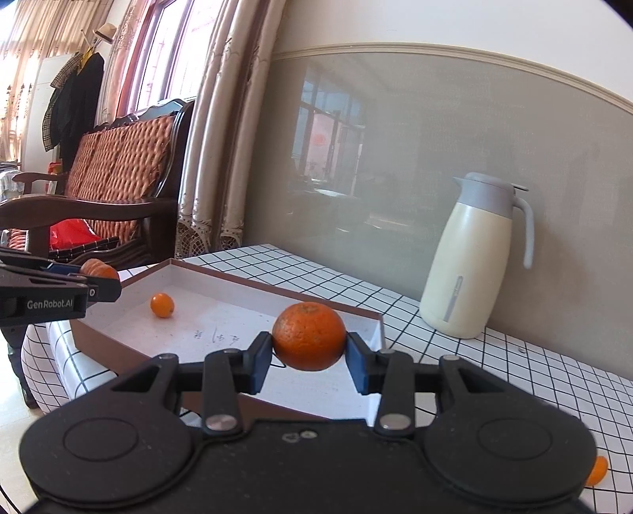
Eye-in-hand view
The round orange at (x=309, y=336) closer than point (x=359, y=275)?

Yes

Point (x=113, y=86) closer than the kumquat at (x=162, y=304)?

No

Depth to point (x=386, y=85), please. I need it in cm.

I'd estimate 57.1 cm.

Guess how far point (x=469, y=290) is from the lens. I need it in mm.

Close to 429 mm.

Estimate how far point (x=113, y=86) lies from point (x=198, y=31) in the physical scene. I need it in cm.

roughly 76.2 cm

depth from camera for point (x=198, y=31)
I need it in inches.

The depth is 43.4 in.

